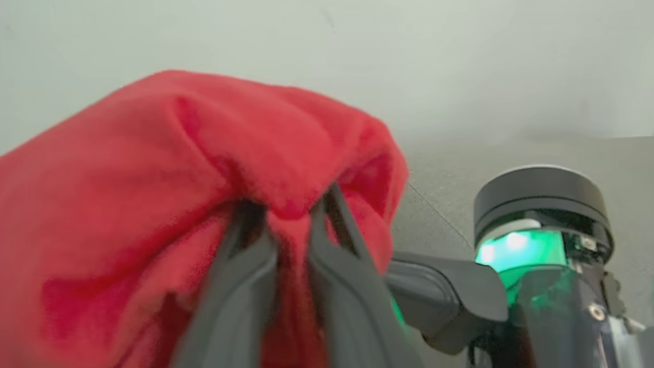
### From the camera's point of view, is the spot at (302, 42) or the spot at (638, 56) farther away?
The spot at (638, 56).

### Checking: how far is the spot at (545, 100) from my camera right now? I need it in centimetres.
115.7 centimetres.

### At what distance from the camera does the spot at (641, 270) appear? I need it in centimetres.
55.5 centimetres.

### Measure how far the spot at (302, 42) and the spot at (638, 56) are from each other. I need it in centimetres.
88.3 centimetres.

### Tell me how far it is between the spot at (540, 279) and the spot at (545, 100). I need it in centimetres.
113.5 centimetres.

